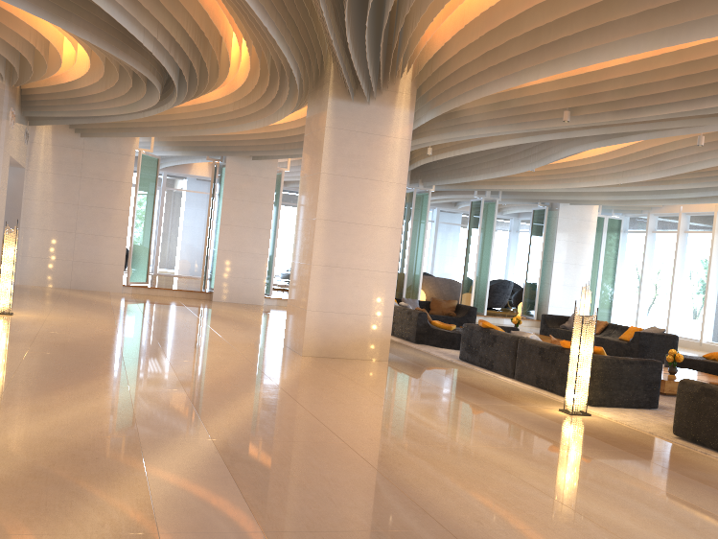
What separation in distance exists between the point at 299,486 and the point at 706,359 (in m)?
10.8

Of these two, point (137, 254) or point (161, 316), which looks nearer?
point (161, 316)

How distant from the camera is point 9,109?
15021 millimetres

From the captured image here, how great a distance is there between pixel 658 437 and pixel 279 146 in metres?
12.5

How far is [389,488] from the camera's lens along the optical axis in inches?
207

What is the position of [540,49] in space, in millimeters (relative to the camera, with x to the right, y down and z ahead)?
(1864, -2261, 8700)

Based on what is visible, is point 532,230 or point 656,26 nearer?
point 656,26

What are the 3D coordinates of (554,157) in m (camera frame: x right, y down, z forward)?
(3.49, -1.99, 15.05)

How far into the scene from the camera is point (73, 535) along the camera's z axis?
395 cm

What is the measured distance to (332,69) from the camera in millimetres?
11560

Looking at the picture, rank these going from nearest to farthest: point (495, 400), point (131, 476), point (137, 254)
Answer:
point (131, 476) → point (495, 400) → point (137, 254)

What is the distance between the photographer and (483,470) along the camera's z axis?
19.6ft

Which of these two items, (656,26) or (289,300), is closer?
(656,26)

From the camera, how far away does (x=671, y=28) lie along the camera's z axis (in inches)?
286

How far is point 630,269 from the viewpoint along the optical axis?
2441 cm

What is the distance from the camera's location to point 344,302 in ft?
38.5

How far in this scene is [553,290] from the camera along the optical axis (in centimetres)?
2348

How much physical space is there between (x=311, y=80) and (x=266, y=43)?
310 centimetres

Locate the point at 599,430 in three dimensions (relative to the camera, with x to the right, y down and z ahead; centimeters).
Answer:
(232, 155, 805)

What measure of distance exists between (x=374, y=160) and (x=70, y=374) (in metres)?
5.22

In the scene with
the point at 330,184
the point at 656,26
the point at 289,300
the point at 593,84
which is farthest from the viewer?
the point at 289,300

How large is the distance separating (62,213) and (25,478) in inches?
638

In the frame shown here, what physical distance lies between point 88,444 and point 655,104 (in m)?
7.49
